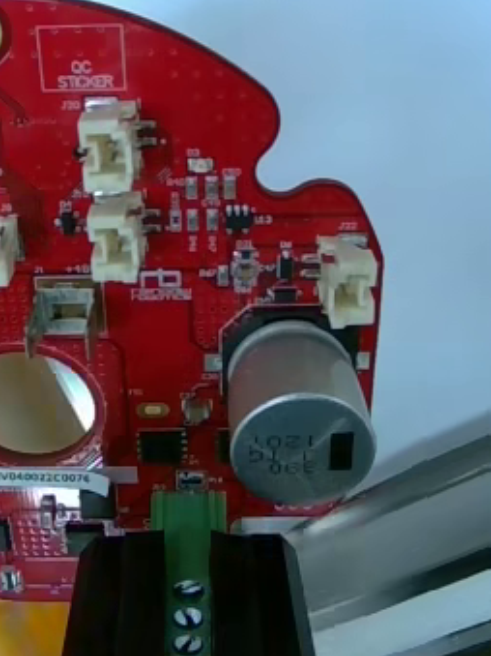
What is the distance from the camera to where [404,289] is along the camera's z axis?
231 mm

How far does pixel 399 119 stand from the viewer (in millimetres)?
202

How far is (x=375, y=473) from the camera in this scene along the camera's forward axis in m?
0.269

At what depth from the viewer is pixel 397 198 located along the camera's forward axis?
0.704ft

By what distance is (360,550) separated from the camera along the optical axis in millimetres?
259

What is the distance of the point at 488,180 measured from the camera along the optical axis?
216 millimetres

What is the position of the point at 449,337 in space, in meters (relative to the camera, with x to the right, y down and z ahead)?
(0.063, 0.002, 0.244)

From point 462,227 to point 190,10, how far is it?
101mm

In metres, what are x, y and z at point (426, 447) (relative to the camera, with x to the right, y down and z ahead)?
(0.060, 0.039, 0.268)

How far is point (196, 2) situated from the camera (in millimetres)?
177

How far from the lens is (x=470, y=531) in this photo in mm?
254

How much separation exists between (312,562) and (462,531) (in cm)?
4.8

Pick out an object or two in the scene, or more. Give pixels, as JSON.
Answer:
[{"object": "round red circuit board", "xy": [37, 260]}]

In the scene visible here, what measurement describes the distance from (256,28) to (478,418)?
0.152 meters
